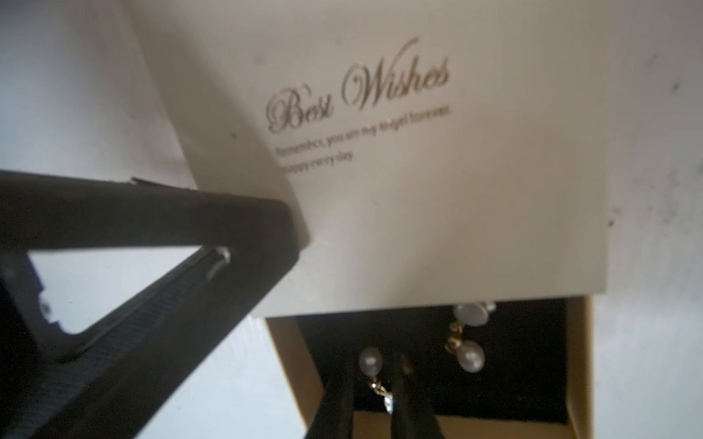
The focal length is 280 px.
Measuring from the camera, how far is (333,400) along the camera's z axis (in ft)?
0.246

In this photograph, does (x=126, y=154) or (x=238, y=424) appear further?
(x=238, y=424)

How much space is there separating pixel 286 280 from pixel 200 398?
5.13 inches

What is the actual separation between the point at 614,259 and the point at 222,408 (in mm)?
190

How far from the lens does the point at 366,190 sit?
6.5 centimetres

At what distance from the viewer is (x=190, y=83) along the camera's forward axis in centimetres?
6.8

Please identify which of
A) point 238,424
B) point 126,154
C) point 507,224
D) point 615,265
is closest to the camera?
point 507,224

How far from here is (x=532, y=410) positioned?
0.092 meters

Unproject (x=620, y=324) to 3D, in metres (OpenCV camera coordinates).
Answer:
(0.091, 0.033, 0.092)

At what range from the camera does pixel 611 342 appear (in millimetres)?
95

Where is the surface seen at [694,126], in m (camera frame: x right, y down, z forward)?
(0.091, -0.023, 0.070)

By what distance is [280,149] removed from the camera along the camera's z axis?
67 mm

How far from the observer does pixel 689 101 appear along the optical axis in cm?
6.8

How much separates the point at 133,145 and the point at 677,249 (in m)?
0.189

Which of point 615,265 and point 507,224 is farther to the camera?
point 615,265

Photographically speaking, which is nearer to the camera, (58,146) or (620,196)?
(620,196)

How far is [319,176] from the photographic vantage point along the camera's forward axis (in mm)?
66

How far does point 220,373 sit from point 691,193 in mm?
196

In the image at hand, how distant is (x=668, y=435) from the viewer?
10.1 cm

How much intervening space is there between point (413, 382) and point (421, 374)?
1.8 centimetres

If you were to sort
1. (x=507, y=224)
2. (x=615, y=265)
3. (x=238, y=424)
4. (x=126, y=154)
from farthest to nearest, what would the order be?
1. (x=238, y=424)
2. (x=126, y=154)
3. (x=615, y=265)
4. (x=507, y=224)

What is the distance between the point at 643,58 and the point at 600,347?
86 millimetres

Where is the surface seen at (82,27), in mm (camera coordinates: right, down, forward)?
(-94, -63, 101)
